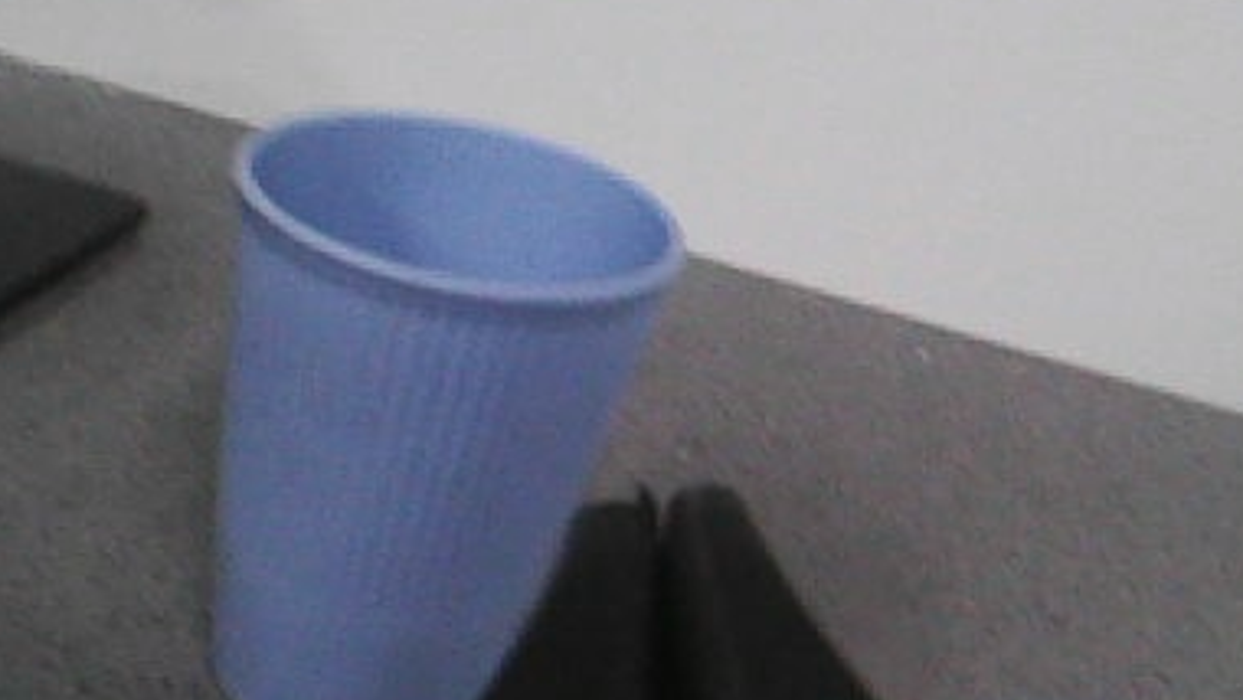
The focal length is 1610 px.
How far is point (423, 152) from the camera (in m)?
0.324
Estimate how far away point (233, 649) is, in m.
0.296
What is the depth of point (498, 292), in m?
0.249
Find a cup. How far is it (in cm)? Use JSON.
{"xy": [482, 292], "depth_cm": 24.7}
